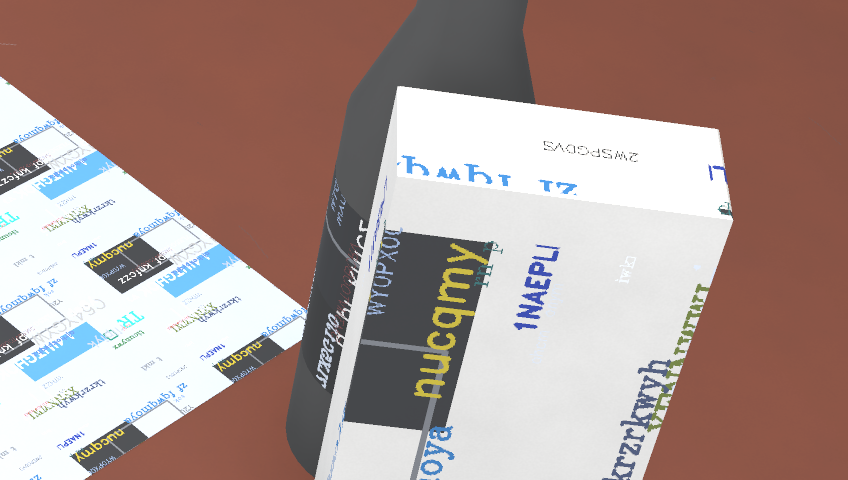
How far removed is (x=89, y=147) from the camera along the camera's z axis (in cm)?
86.9

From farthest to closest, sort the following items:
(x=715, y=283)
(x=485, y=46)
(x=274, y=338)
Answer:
(x=715, y=283), (x=274, y=338), (x=485, y=46)

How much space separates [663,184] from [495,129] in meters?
0.049

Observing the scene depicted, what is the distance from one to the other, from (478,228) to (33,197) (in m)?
0.268

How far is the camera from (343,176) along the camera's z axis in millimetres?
693

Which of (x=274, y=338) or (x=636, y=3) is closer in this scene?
(x=274, y=338)

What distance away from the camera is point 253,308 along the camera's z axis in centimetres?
81.9

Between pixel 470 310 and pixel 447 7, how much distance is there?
8.6cm

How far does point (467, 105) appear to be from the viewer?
64.2 centimetres

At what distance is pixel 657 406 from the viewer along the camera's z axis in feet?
2.212

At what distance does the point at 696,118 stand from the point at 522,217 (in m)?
0.339

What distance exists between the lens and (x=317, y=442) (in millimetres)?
754

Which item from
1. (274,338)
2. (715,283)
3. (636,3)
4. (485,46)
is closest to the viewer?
(485,46)

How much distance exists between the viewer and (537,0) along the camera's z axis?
0.993 metres

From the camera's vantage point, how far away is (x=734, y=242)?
894 mm

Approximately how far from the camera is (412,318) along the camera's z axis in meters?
0.650

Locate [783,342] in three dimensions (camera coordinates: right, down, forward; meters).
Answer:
(0.134, 0.038, 0.855)

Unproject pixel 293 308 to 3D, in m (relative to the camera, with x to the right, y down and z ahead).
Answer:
(-0.047, 0.025, 0.823)

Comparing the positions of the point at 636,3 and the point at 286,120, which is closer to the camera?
the point at 286,120

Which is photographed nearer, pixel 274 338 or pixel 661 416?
pixel 661 416

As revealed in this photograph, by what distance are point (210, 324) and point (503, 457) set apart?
16.0cm

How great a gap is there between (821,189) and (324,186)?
20.6 cm

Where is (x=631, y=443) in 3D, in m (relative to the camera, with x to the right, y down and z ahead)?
(0.062, 0.061, 0.685)
